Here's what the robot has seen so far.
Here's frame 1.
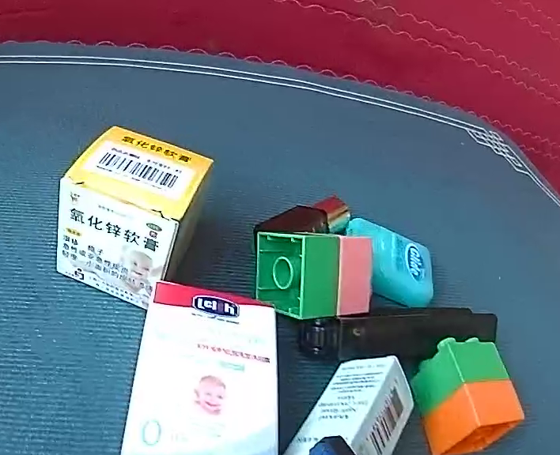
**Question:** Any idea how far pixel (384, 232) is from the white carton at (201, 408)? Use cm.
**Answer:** 15.0 cm

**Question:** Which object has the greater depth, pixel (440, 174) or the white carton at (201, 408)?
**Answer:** pixel (440, 174)

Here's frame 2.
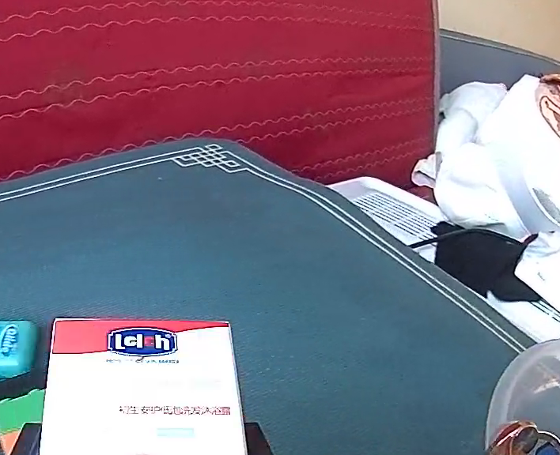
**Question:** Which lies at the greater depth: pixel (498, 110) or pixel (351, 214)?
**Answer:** pixel (498, 110)

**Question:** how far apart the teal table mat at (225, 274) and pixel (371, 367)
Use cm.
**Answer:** 13.1 cm

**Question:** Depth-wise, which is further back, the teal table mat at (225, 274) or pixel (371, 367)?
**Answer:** the teal table mat at (225, 274)

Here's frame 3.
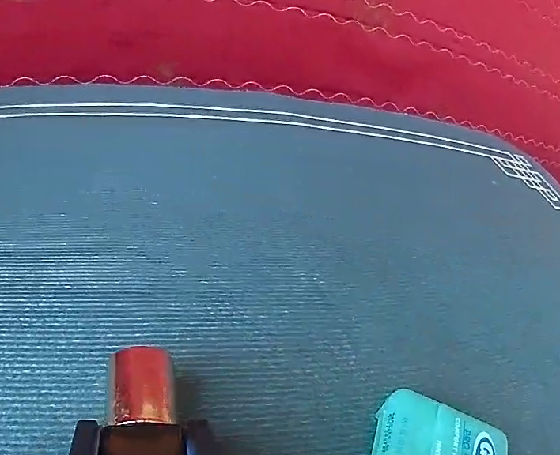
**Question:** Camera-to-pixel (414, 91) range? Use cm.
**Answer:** 50.0 cm

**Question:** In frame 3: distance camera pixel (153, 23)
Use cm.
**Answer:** 35.5 cm

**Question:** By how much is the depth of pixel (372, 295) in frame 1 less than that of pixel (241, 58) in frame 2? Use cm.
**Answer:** 49.7 cm

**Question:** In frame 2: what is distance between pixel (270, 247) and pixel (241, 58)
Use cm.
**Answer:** 43.8 cm

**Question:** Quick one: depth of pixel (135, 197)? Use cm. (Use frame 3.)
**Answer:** 21.1 cm

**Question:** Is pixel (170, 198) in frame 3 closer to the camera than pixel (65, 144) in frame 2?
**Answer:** yes

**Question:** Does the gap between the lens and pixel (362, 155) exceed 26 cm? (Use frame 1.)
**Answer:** yes

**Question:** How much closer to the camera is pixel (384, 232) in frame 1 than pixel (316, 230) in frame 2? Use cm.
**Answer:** 18.7 cm

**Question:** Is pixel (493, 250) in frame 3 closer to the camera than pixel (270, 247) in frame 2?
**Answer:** yes

